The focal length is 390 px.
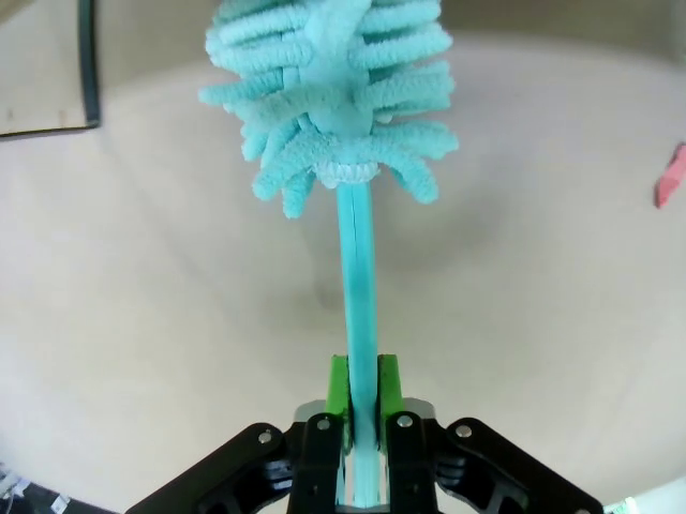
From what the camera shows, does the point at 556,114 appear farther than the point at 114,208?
No

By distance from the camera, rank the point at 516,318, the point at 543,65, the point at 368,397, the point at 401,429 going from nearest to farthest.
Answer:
the point at 401,429 → the point at 368,397 → the point at 543,65 → the point at 516,318

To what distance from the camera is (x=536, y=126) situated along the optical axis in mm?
166

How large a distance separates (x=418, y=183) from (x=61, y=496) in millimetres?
658

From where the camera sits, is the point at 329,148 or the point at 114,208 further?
the point at 114,208

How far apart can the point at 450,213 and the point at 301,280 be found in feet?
0.290

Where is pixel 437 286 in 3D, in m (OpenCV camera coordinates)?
(0.056, 0.010, 0.205)

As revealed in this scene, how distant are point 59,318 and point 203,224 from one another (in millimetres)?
177

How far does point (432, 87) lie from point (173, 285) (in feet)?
0.644

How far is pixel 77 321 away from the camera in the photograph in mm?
265

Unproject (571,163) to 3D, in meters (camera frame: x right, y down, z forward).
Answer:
(0.121, -0.053, 0.168)

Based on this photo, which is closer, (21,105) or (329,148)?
(329,148)

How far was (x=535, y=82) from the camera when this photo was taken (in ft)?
0.521

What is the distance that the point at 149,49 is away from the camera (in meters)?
0.184

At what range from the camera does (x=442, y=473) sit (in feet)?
0.308

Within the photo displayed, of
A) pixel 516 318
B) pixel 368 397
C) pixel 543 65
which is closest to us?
pixel 368 397

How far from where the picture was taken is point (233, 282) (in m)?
0.226

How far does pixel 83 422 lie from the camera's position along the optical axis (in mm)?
318

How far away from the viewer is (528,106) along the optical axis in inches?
6.44

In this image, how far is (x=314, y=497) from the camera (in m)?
0.076

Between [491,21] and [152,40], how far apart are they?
0.600ft

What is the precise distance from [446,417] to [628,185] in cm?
17.9

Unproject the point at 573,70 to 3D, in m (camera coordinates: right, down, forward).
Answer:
(0.121, -0.099, 0.151)
